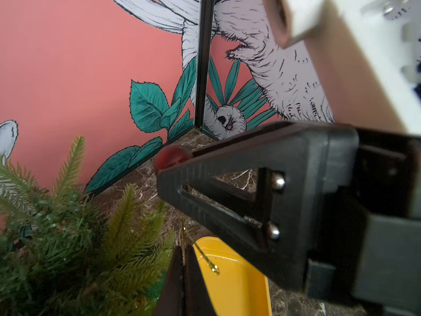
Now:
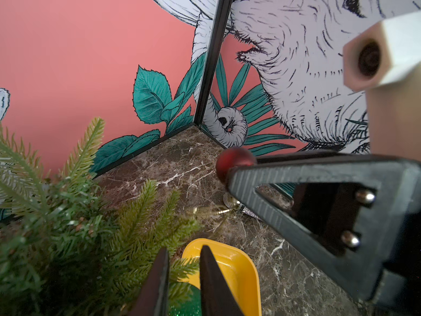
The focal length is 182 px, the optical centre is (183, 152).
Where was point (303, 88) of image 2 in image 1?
[294, 76]
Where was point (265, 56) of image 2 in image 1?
[252, 51]
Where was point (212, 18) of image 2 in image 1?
[197, 23]
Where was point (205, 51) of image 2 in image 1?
[195, 55]
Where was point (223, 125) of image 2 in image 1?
[223, 123]
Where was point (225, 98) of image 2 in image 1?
[221, 97]
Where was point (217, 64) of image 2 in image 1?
[209, 65]
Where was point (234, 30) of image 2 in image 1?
[220, 30]
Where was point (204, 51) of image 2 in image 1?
[194, 56]
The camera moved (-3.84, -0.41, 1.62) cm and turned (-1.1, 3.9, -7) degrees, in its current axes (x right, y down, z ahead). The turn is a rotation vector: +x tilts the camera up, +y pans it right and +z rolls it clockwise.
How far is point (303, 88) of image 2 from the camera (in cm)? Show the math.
Match in image 1: (294, 76)
Lens distortion: small, but non-square pixels can throw off triangulation
Estimated depth ≈ 50.9 cm
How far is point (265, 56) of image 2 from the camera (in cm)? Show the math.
Match in image 1: (252, 51)
Lens distortion: small, but non-square pixels can throw off triangulation
Estimated depth ≈ 55.2 cm
